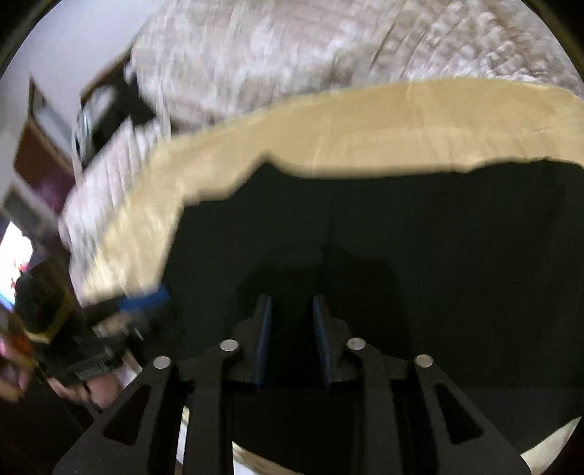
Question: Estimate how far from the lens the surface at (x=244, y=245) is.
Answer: About 178 mm from the camera.

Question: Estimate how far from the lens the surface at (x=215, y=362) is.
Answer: About 69 mm from the camera.

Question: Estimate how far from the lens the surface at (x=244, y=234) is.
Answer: About 183 mm from the camera.

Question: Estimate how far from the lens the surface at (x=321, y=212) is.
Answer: About 164 mm from the camera.

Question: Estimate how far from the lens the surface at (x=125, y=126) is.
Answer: About 446 mm from the camera.

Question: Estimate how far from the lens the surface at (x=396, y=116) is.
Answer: About 205 mm from the camera.

